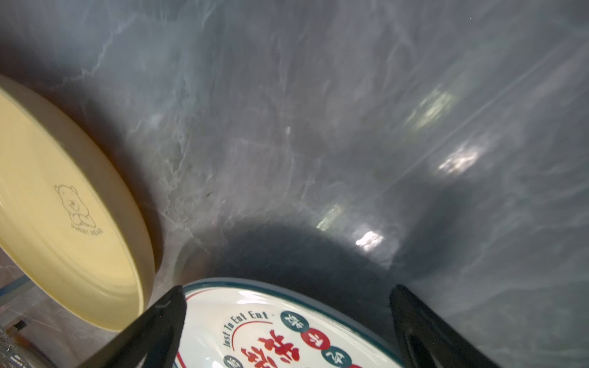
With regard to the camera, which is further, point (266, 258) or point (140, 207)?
point (140, 207)

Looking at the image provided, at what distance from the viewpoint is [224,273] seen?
0.145 meters

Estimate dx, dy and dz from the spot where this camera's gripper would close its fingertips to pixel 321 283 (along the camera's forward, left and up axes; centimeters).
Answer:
(2.4, -2.0, -0.6)

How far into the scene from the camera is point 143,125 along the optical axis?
11.9cm

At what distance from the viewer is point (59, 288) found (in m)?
0.206

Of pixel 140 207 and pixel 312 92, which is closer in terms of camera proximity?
pixel 312 92

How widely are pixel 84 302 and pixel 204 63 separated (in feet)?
0.834

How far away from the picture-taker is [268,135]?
0.312 feet

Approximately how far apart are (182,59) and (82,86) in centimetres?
7.9

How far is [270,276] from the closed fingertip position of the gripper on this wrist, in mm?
38

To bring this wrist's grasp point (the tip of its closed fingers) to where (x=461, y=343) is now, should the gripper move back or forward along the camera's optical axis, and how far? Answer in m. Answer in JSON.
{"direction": "back", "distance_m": 0.033}

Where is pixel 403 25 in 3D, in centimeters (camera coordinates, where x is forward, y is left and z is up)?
(6.6, -3.7, 4.5)

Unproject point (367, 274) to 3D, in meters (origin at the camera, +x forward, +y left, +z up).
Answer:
(0.105, -0.041, -0.046)

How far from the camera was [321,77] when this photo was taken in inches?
3.11

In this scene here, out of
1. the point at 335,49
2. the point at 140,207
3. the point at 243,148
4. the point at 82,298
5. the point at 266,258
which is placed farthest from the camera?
the point at 82,298

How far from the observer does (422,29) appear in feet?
0.213

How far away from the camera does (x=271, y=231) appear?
0.116 meters

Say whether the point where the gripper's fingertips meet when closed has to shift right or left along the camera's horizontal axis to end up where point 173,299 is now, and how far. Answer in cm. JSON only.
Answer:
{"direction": "left", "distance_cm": 4.6}

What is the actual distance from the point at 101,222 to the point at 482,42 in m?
0.244

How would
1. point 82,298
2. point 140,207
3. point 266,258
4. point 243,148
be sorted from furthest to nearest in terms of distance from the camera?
point 82,298, point 140,207, point 266,258, point 243,148

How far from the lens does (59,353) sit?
442mm

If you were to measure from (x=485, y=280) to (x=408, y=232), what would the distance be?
35 millimetres

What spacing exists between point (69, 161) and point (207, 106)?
75 mm

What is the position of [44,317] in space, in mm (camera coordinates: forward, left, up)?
(377, 444, -240)

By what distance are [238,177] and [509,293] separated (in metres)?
0.129

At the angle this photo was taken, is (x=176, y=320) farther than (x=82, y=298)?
No

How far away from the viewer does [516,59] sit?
0.061 metres
